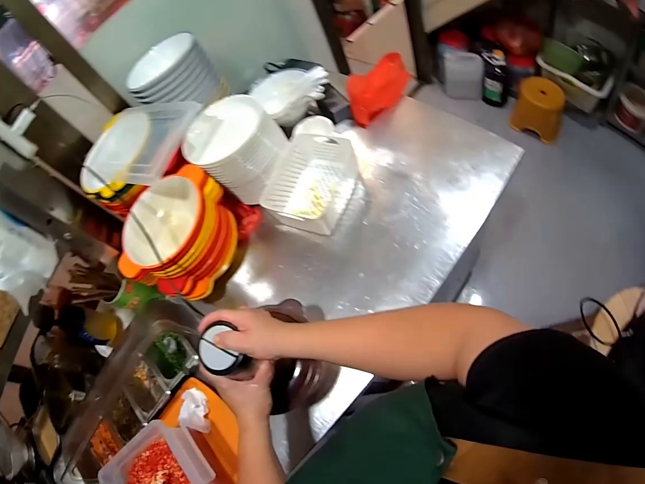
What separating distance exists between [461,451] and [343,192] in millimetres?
560

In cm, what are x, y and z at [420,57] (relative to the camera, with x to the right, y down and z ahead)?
(52.7, -102.1, 167.2)

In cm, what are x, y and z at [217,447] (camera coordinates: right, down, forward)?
(-21.9, 41.6, 60.2)

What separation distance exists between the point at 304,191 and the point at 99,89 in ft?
1.94

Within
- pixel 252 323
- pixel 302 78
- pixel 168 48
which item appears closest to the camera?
pixel 252 323

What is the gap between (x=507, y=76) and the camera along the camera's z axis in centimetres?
147.7

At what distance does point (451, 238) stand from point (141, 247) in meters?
0.60

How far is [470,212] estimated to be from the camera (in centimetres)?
65.8

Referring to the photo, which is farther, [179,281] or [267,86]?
[267,86]

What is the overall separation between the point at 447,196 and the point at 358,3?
2027mm

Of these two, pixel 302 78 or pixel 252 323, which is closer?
pixel 252 323

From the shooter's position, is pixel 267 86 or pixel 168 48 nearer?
pixel 168 48

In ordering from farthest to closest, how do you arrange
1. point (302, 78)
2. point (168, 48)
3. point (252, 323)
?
point (302, 78), point (168, 48), point (252, 323)

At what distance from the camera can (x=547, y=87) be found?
133.6 centimetres

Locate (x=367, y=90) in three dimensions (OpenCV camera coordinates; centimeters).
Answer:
(9.9, -34.2, 73.2)

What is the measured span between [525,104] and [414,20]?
69.8cm

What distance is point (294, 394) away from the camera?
1.668 ft

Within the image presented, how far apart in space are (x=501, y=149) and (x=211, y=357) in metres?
0.71

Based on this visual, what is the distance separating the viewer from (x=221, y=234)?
0.67m

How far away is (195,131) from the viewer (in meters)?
0.70

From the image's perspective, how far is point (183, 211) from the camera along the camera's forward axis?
0.68m

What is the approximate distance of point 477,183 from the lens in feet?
2.22

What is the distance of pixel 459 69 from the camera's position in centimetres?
154.5
